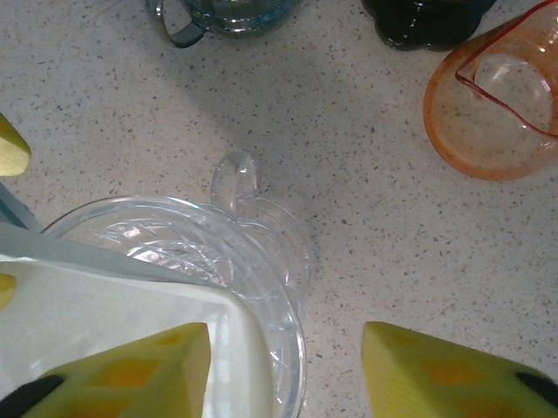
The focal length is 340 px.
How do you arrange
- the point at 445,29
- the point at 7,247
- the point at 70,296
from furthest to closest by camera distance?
1. the point at 445,29
2. the point at 70,296
3. the point at 7,247

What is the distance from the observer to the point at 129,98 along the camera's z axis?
28.7 centimetres

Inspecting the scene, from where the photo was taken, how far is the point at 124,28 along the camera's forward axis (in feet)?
0.94

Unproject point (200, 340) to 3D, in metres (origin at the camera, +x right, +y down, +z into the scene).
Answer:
(-0.020, 0.032, 0.085)

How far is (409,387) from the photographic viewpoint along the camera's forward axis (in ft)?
0.20

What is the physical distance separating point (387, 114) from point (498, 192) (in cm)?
10.3

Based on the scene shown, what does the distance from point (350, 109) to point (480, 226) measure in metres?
0.13

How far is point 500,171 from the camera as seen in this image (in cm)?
25.0

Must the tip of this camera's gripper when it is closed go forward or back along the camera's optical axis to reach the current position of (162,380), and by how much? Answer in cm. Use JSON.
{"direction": "back", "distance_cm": 3.1}

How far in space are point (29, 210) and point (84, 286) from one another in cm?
24.2

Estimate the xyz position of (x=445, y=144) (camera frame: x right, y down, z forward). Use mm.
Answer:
(123, -50, 253)

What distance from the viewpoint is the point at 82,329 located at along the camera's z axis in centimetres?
12.1

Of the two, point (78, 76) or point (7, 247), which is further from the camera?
point (78, 76)

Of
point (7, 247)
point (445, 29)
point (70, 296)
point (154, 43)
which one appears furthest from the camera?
point (154, 43)

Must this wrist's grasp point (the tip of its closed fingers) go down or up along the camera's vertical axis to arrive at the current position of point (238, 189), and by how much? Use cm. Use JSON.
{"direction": "up", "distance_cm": 5.3}

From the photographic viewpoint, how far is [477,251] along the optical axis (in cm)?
25.9

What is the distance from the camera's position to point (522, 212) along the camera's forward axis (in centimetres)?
25.5

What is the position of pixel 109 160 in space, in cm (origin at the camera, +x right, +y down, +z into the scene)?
(-14.6, -4.4, 29.0)

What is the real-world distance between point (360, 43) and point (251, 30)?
8.5 centimetres

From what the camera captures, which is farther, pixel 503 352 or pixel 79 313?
pixel 503 352

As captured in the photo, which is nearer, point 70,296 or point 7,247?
point 7,247

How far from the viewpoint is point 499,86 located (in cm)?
25.4

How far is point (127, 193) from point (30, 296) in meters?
0.19

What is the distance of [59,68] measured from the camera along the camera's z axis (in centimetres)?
29.3

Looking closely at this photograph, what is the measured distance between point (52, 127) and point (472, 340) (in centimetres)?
39.0

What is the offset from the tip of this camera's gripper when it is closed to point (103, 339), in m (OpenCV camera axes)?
(-0.066, 0.012, 0.031)

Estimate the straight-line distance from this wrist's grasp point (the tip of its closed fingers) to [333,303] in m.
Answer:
0.19
